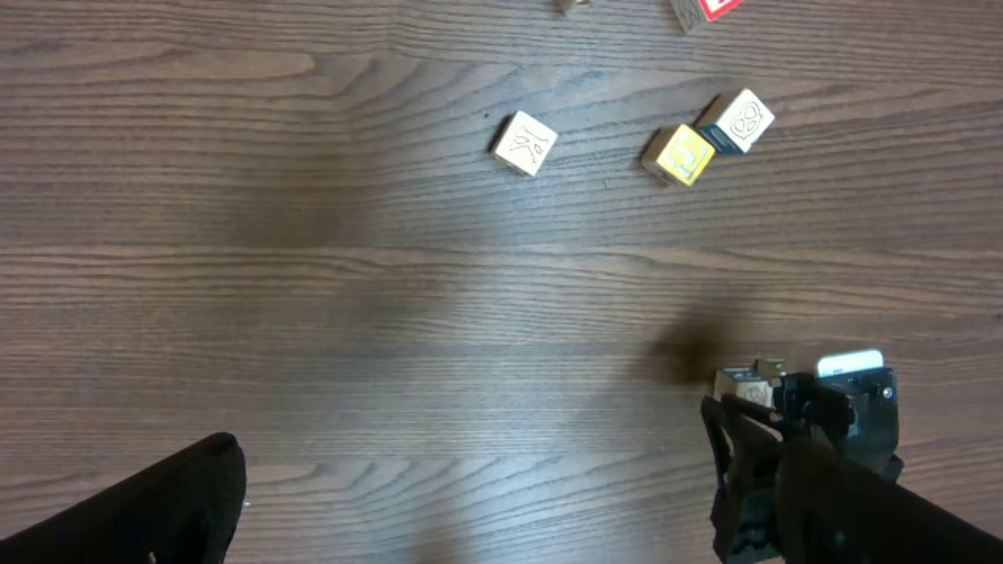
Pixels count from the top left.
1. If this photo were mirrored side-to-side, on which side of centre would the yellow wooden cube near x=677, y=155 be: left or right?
Left.
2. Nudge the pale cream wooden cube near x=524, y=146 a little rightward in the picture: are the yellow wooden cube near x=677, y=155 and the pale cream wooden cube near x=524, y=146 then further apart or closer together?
Closer together.
